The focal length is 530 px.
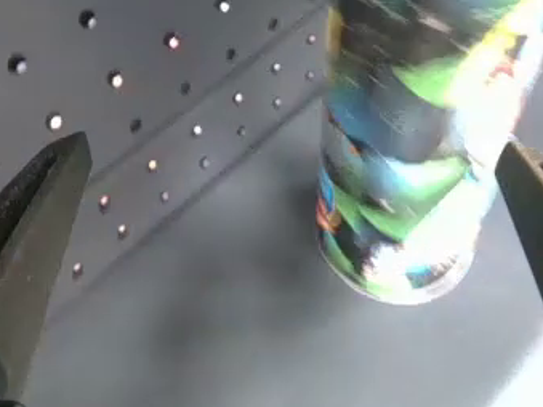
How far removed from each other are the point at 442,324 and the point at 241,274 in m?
0.088

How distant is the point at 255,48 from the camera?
22.6 cm

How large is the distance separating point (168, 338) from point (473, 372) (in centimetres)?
12.3

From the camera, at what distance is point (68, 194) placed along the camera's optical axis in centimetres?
11.2

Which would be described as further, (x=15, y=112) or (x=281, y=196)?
(x=281, y=196)

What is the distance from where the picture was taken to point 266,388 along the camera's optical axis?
20.7 cm

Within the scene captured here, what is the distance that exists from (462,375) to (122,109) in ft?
0.546

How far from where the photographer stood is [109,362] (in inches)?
8.35

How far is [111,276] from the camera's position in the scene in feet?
0.765

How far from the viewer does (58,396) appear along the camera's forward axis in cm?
20.4

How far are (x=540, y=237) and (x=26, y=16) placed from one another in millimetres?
140

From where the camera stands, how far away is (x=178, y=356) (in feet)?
0.702

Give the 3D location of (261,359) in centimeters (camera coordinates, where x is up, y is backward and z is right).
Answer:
(-6.3, -21.3, -0.4)

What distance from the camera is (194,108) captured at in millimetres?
218

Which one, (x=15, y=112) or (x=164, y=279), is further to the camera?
(x=164, y=279)

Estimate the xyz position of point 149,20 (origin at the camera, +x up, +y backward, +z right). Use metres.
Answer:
(0.062, -0.174, -0.041)

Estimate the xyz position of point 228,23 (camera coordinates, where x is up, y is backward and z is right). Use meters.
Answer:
(0.071, -0.204, -0.017)

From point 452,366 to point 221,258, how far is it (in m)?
0.106

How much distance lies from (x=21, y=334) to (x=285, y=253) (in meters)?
0.159

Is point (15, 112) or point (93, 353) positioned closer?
point (15, 112)

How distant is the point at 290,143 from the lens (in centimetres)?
27.4
